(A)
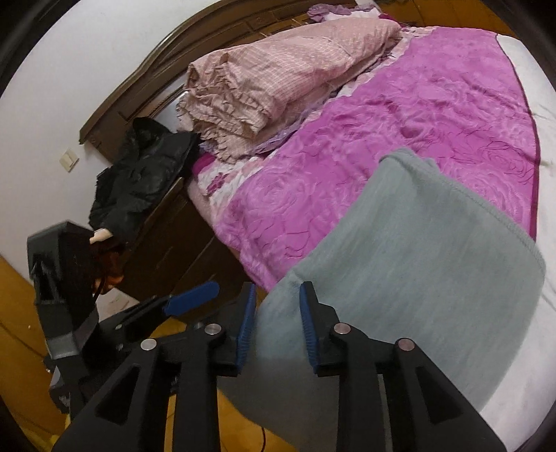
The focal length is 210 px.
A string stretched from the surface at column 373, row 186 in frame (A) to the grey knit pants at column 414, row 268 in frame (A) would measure 6.4 cm.
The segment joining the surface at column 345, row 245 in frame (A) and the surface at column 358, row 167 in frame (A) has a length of 15.3 cm.
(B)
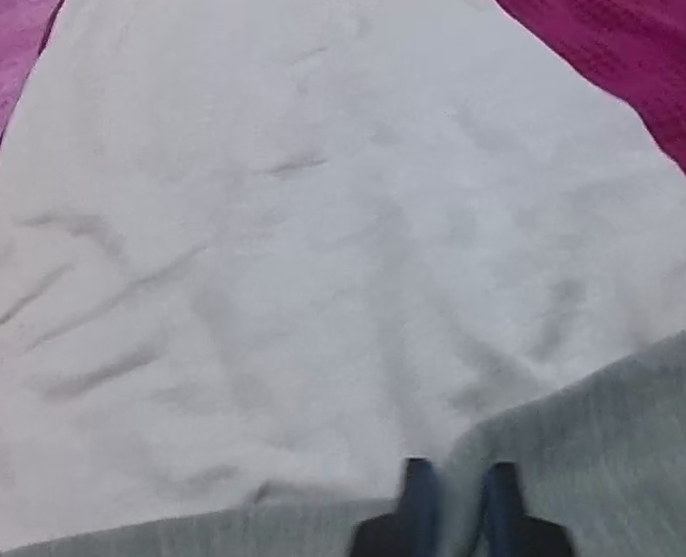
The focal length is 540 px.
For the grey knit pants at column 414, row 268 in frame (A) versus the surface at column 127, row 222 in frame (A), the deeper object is the surface at column 127, row 222 in frame (A).
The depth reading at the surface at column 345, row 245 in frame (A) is 12.7 cm.
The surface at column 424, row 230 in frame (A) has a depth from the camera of 10.3 cm.
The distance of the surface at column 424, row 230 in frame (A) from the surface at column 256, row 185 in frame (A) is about 23.2 cm.
